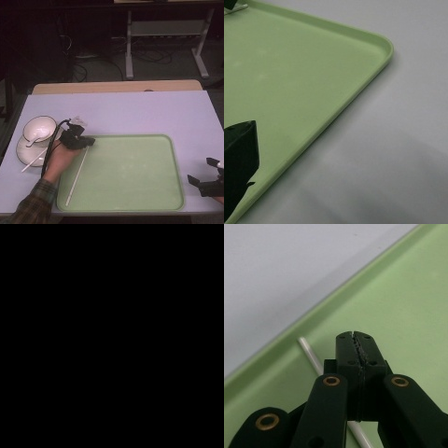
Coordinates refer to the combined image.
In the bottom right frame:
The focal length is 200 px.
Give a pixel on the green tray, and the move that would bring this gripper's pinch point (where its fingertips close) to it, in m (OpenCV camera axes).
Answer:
(440, 294), offset (0.071, -0.040, 0.042)

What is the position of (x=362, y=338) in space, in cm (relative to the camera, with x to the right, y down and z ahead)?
(1.2, 0.1, 9.0)

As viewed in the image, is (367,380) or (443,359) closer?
(367,380)

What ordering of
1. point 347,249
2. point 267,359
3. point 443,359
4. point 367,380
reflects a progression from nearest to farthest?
point 367,380
point 267,359
point 443,359
point 347,249

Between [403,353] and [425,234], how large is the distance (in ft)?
0.385

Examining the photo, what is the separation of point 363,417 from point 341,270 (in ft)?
0.366

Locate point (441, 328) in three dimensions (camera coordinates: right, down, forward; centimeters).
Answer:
(7.5, -0.6, 14.4)

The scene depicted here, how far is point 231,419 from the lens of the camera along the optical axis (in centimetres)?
10.3

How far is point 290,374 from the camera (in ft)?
0.383

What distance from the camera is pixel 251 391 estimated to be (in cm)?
10.9

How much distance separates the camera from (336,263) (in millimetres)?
155

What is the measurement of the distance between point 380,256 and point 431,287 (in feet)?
0.155

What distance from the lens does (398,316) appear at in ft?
0.468

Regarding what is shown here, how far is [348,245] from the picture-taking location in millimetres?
164

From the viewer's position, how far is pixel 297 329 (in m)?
0.119

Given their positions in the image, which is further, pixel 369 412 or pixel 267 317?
pixel 267 317

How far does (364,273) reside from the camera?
0.145 meters

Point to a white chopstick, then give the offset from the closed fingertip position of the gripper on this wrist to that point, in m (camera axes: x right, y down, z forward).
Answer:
[307,350], offset (-0.026, 0.001, 0.010)

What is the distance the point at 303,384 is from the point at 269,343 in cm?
3.3
